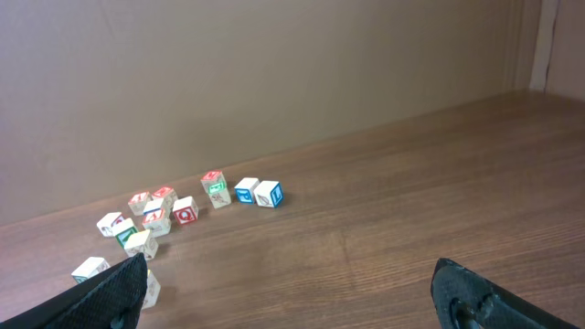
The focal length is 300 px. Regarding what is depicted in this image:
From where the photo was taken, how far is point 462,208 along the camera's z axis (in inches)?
14.00

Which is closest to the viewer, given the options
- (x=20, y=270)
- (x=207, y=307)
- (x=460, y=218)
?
(x=207, y=307)

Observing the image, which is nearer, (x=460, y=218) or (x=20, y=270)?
(x=460, y=218)

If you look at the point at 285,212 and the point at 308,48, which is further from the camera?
the point at 308,48

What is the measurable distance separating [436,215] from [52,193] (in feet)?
2.44

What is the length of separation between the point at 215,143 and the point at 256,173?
0.12 metres

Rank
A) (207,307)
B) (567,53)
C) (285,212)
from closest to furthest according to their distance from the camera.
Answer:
(207,307) < (285,212) < (567,53)

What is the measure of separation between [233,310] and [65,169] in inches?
20.91

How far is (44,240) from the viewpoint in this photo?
545mm

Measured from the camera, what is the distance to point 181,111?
58.1 centimetres

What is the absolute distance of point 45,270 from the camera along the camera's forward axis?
1.494ft

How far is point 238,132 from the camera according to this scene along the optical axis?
1.998 ft

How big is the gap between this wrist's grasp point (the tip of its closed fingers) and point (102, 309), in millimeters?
51

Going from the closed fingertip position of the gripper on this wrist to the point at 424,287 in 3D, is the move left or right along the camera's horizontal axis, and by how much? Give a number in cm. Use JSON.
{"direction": "right", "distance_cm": 12.7}

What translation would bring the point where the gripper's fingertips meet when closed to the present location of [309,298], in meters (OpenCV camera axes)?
(0.020, 0.101, 0.203)

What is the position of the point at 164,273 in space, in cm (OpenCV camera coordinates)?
(-16.2, 14.3, 38.2)

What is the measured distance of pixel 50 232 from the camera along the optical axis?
56.9cm

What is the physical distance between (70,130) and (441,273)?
27.18 inches

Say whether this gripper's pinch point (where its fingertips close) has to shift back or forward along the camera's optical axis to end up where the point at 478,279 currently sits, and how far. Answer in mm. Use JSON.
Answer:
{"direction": "back", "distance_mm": 19}

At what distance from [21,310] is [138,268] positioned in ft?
1.50

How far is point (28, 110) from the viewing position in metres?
0.56

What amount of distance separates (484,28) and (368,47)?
22.6 centimetres

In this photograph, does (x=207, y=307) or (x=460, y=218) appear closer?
(x=207, y=307)

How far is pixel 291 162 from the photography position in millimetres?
579

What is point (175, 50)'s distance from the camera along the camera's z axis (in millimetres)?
530

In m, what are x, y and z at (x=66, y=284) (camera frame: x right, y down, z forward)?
(-0.314, 0.170, 0.412)

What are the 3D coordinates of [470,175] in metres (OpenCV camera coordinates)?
(0.250, 0.017, 0.407)
